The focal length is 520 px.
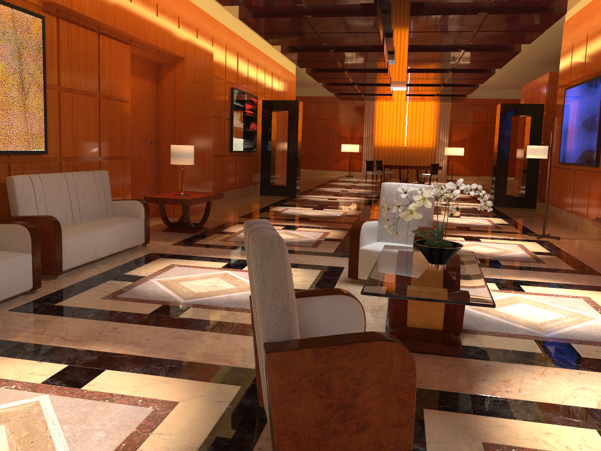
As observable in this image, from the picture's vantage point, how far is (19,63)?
5.19 metres

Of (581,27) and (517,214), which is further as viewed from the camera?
(517,214)

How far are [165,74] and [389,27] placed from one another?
5887 millimetres

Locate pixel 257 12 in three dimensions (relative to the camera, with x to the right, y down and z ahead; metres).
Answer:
(-0.68, -3.00, 8.14)

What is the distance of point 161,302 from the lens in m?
4.23

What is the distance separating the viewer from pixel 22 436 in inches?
89.2

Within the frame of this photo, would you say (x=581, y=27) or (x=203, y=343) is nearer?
(x=203, y=343)

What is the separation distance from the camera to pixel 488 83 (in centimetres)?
2143

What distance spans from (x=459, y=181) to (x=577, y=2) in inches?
323

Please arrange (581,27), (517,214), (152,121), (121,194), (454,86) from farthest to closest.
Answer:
(454,86)
(517,214)
(581,27)
(152,121)
(121,194)

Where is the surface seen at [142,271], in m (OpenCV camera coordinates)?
(-1.59, 0.67, 5.23)

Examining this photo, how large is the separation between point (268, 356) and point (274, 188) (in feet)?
39.3

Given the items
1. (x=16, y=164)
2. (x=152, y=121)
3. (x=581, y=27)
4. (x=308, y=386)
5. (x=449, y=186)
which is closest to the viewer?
(x=308, y=386)

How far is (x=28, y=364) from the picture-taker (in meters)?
2.99

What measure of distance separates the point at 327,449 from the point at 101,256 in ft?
13.9

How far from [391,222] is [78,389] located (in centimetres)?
335

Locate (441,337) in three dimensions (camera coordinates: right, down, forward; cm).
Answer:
(93, 87, 341)

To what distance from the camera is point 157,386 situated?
2771mm

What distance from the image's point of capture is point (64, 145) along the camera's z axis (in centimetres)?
602

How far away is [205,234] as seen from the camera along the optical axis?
7.55m

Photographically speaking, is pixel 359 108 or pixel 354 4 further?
pixel 359 108

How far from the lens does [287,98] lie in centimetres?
1720

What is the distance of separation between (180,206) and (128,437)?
23.0 ft
